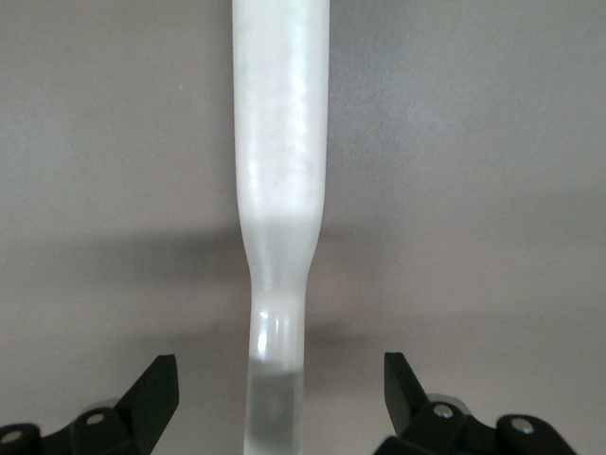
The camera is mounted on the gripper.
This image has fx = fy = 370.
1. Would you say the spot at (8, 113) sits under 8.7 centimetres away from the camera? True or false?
False.
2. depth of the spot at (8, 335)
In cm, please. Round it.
21 centimetres.
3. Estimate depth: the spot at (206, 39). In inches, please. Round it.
7 inches.
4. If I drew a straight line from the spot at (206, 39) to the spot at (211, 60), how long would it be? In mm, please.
10 millimetres.
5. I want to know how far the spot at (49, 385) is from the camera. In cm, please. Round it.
22 centimetres.
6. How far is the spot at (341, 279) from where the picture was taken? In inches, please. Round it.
8 inches.
